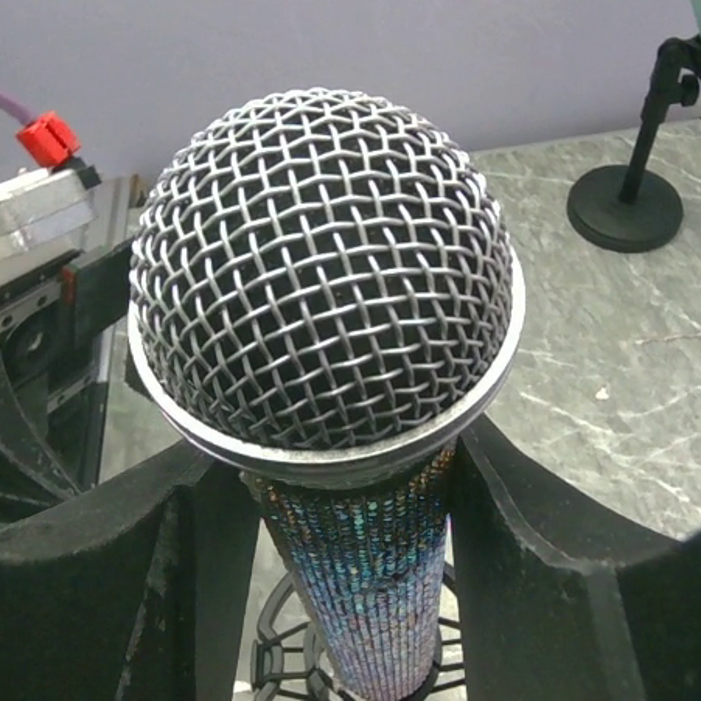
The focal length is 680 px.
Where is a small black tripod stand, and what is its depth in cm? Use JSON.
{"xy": [622, 207], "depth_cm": 68.5}
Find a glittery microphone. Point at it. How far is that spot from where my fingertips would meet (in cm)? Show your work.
Where the fingertips would meet: at (354, 409), depth ≈ 14.9 cm
Glittery microphone: at (328, 280), depth ≈ 7.5 cm
Forward = object depth − fingertip depth = 7.5 − 14.9 = -7.4 cm
Right of the fingertips ≈ 0.0 cm
Down from the fingertips ≈ -2.4 cm
Distance = √(forward² + right² + down²) = √((-7.4)² + 0.0² + (-2.4)²) = 7.8 cm
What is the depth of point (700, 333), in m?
0.610
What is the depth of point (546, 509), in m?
0.082
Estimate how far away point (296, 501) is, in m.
0.095
